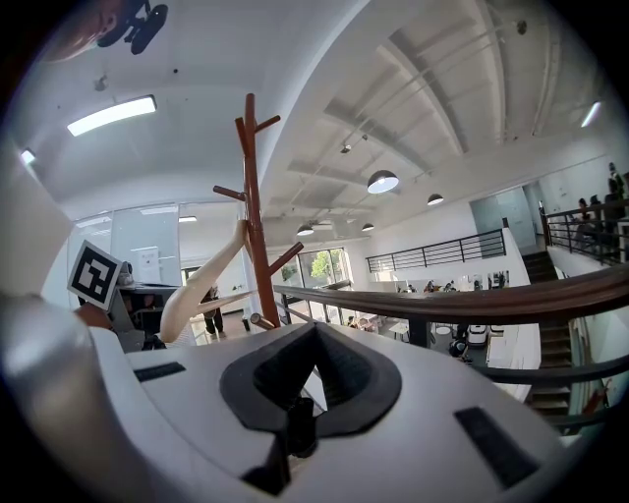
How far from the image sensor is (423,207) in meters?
4.704

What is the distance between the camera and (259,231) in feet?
0.976

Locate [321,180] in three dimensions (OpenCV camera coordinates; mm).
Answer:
(153, -2002, 4015)

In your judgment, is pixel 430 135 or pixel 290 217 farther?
pixel 290 217

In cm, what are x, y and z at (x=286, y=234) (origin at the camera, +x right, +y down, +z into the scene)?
(-115.9, -61.1, 563.8)

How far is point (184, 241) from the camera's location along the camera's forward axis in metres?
3.221

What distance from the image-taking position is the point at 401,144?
3.063 metres

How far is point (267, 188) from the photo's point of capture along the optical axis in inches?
65.84

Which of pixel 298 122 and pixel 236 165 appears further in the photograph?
pixel 236 165

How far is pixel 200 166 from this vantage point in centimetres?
192.4

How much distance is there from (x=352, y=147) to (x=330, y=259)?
4.954 metres

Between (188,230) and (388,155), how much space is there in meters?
5.801

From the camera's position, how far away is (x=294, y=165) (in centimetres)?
327.8

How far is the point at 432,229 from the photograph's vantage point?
469.0cm

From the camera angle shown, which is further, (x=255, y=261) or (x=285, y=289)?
(x=285, y=289)

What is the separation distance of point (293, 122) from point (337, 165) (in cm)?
311.1

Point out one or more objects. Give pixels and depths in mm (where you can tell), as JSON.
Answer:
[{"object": "hanger", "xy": [200, 281]}, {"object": "pole", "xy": [254, 211], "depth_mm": 298}]

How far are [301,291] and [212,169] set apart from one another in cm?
248.9
